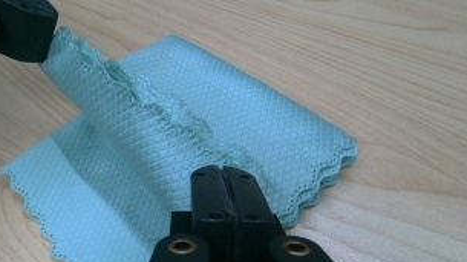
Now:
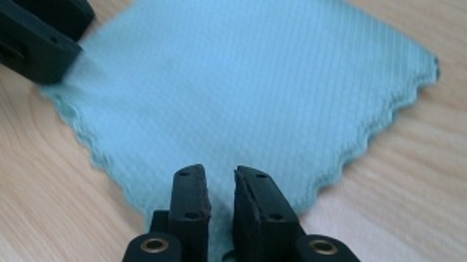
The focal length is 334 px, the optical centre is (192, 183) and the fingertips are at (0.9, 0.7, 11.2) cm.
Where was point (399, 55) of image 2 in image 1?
[326, 131]
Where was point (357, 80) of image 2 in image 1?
[290, 152]
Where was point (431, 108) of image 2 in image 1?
[350, 186]
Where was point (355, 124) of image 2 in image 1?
[289, 192]
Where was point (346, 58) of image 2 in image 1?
[281, 134]
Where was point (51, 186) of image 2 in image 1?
out of view
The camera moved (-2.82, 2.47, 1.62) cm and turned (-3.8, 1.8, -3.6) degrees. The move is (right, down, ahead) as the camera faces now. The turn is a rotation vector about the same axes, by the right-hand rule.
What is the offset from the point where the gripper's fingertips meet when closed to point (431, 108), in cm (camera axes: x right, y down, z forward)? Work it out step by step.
Match in image 1: (350, 186)
Lens distortion: small
Corrected for the turn = (350, 186) rotated by (3.8, -1.8, 3.6) degrees = (338, 173)
Disparity in x = 338 - 431 = -93 px
Pixels from centre = 338 - 192 = 146 px
Depth = (focal length * move right - pixels from centre * move ahead) / disparity = (334 * (-2.82) - 146 * 1.62) / (-93) = (-941.88 - 236.52) / (-93) = -1178.4 / (-93) = 12.7 cm
Right of the camera = (x - centre x) * depth / focal length = (431 - 192) * 12.7 / 334 = 9.1 cm
Down from the camera = (y - centre y) * depth / focal length = (108 - 183) * 12.7 / 334 = -2.9 cm
From the fingertips = (right, down, depth) - fingertips = (9.1, -2.9, 12.7) - (0.9, 0.7, 11.2) = (8.2, -3.6, 1.5) cm
Would closing now pinch that exact spot? no
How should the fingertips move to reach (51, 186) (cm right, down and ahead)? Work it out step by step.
Match in image 1: out of view, so can't triangulate
Depth by eye ≈ 12.8 cm
Right of the camera = (x - centre x) * depth / focal length = (51 - 192) * 12.8 / 334 = -5.4 cm
Down from the camera = (y - centre y) * depth / focal length = (186 - 183) * 12.8 / 334 = 0.1 cm
From the fingertips = (right, down, depth) - fingertips = (-5.4, 0.1, 12.8) - (0.9, 0.7, 11.2) = (-6.3, -0.6, 1.6) cm
Would closing now pinch that exact spot? no
